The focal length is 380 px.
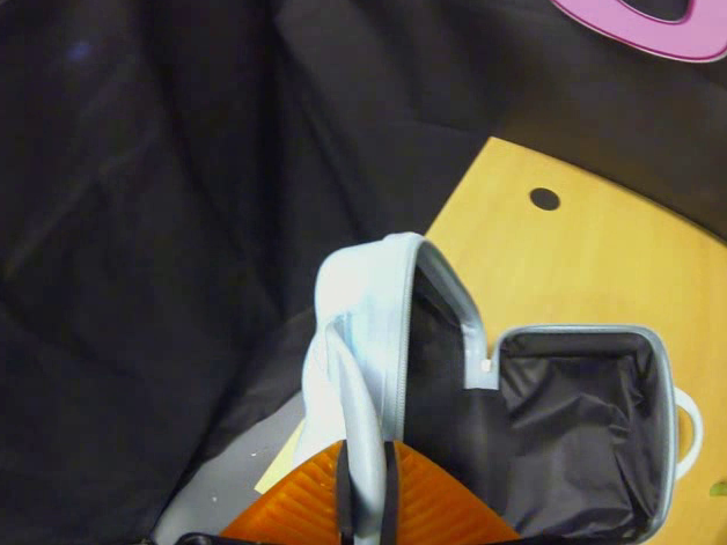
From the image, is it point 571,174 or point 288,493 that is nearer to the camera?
point 288,493

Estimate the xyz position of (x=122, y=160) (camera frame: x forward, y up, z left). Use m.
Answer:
(0.426, 0.190, 0.343)

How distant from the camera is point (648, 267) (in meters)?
0.310

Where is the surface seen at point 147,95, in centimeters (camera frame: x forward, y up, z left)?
(40.4, 29.3, 30.6)

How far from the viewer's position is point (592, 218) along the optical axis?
1.164 ft

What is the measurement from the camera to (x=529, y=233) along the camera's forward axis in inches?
13.79

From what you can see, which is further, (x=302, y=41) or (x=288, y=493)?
(x=302, y=41)

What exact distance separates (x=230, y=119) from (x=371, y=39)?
0.287m

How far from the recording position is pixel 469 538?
0.064 m

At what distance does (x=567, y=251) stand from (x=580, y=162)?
20.3 cm

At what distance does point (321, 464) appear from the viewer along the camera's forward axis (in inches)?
4.08

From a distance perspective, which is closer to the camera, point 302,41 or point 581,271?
point 581,271

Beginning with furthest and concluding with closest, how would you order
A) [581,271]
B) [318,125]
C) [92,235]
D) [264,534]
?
[318,125], [92,235], [581,271], [264,534]

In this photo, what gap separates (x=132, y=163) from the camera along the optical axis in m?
0.444

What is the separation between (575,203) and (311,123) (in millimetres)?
534

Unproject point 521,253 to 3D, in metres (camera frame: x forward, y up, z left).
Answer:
(0.336, 0.023, -0.153)

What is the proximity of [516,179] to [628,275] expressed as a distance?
177mm

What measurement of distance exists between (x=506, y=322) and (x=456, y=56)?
453mm

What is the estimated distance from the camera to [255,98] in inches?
22.54

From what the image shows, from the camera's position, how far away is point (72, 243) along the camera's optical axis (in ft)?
1.362

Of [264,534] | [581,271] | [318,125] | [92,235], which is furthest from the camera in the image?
[318,125]

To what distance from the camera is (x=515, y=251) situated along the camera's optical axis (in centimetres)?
33.9

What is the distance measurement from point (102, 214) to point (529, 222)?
1.851ft
